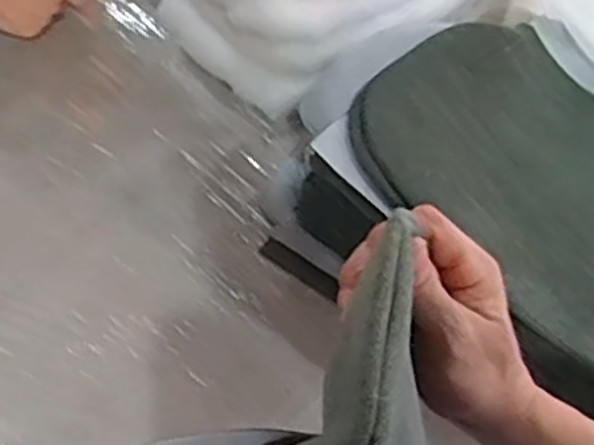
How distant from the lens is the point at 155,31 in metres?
1.03

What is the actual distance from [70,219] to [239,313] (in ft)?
0.71

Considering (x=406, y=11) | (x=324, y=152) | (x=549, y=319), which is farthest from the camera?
(x=406, y=11)

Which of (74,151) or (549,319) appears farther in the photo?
(74,151)

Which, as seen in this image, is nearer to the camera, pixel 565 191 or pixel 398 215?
pixel 398 215

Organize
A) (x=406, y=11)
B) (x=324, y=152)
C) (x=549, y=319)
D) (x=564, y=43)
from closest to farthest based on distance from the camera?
1. (x=549, y=319)
2. (x=324, y=152)
3. (x=564, y=43)
4. (x=406, y=11)

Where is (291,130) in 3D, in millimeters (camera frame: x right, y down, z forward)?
(-7, -108, 940)

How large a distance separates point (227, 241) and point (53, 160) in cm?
22.6

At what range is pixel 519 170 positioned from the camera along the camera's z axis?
2.560ft

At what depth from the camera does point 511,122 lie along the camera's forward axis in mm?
806

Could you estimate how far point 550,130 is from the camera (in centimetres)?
80.7

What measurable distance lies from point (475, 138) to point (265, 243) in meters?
0.25

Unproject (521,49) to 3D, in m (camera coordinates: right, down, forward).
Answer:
(0.234, -0.179, 0.827)

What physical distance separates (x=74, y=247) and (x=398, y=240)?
1.867 ft

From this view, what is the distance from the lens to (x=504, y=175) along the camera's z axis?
2.542 feet

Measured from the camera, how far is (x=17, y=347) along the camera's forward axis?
78.6 cm

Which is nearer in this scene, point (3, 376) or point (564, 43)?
point (3, 376)

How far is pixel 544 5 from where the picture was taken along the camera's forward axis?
928 millimetres

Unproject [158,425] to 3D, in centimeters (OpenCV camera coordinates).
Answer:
(-13.4, 19.7, 74.5)

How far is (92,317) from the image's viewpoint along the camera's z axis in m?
0.80

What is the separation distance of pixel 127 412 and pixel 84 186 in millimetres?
277

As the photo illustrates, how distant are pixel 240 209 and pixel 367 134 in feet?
0.64

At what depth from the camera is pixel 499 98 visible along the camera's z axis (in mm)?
810
